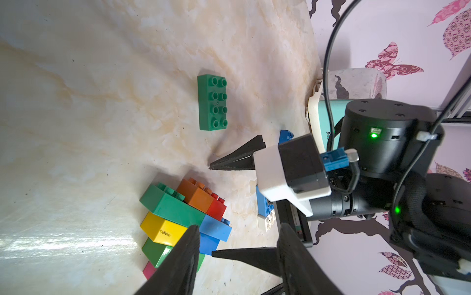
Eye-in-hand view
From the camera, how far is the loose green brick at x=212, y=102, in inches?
about 8 in
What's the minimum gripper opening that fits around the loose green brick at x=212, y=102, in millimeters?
about 36 mm
